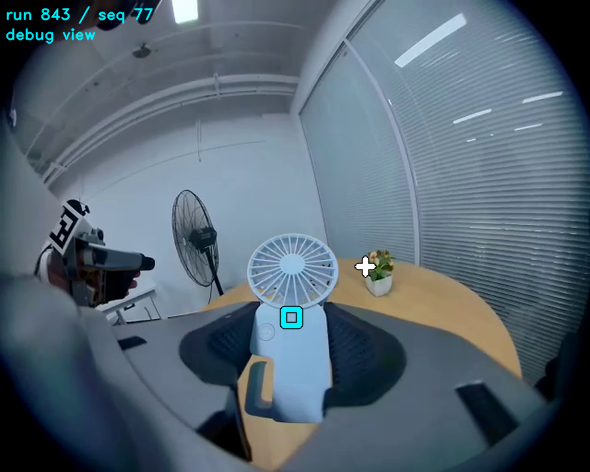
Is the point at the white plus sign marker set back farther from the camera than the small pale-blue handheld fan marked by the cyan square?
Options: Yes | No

Yes

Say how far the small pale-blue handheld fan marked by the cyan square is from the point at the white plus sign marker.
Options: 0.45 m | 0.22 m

0.45 m

